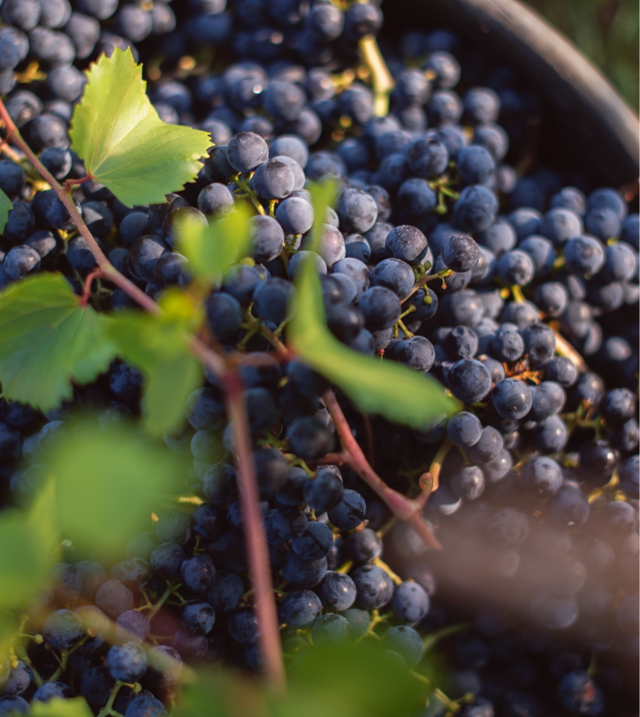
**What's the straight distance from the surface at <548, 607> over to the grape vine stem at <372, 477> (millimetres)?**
123

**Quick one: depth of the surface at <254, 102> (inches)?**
14.9

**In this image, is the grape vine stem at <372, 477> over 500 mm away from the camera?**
no

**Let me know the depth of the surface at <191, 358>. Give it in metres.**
0.211

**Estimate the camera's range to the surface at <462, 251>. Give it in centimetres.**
29.7

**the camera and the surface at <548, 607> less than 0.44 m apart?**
yes

